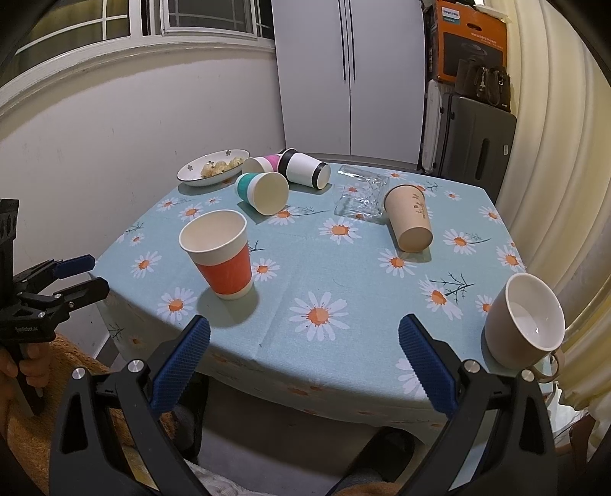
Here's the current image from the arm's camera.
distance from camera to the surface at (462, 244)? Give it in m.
It's roughly 0.315 m from the lens.

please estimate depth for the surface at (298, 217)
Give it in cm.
That's 39.7 cm.

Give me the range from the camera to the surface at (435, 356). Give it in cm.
Somewhere near 7.2 cm.

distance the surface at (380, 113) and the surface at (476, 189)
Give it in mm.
Best guess: 1145 mm.

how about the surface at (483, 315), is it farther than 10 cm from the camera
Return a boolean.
true

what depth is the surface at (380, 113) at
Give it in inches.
Roughly 50.7 in.

